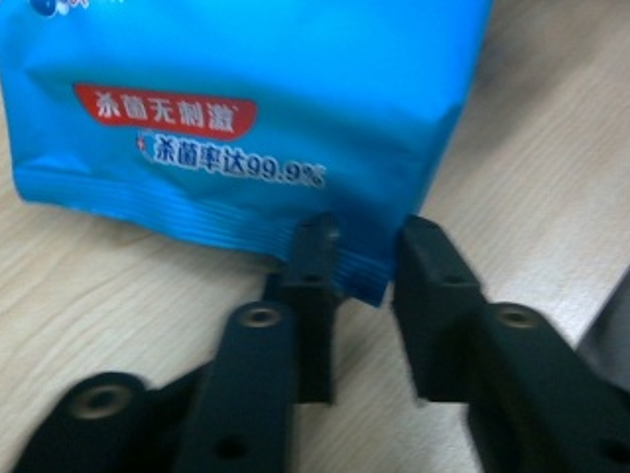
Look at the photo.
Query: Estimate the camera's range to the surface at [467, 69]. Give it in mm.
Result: 96 mm
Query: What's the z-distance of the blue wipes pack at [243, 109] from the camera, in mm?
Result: 101 mm
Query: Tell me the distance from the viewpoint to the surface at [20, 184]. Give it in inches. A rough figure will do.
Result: 4 in
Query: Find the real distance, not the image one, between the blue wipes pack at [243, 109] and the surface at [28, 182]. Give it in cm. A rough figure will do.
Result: 6 cm
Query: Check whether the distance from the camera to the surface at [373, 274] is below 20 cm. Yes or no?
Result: Yes
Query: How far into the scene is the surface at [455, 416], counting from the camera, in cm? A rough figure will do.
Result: 12 cm
